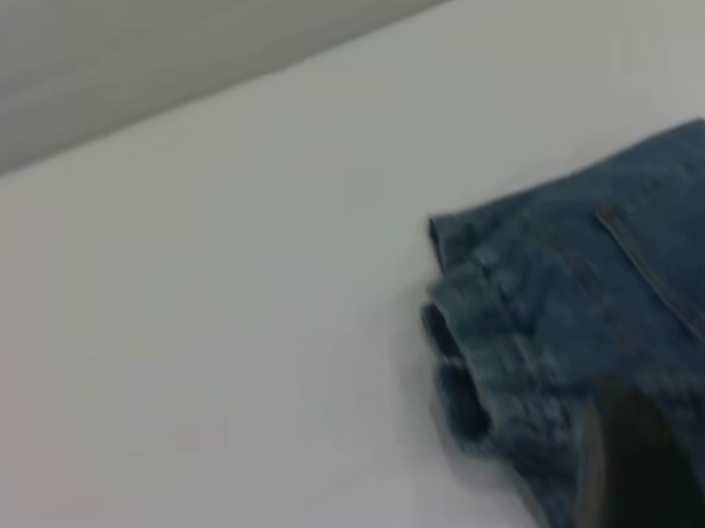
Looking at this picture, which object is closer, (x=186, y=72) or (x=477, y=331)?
(x=477, y=331)

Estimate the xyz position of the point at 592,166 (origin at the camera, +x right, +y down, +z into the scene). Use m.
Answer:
(0.176, -0.071, 0.654)

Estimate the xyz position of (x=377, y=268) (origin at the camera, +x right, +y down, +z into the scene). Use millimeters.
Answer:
(18, 3, 631)

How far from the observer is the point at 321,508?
53.1cm

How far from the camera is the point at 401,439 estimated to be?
1.809 ft

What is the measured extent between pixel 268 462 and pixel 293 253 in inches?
6.20

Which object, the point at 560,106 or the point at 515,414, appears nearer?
the point at 515,414

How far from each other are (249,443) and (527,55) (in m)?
0.405

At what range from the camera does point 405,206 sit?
66.2 centimetres

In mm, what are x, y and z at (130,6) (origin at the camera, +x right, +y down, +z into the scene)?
(-180, -210, 746)

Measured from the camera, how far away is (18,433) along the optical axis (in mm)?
572

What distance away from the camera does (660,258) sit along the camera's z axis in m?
0.578

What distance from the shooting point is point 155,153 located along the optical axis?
2.334 feet

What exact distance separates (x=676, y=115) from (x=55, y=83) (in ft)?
1.649

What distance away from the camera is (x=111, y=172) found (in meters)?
0.701

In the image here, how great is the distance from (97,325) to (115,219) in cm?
9.3

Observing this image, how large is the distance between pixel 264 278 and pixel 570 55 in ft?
1.081

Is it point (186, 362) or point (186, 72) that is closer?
point (186, 362)

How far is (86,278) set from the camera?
2.102ft

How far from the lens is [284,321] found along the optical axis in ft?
1.999

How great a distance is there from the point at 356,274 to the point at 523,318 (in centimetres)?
12.9
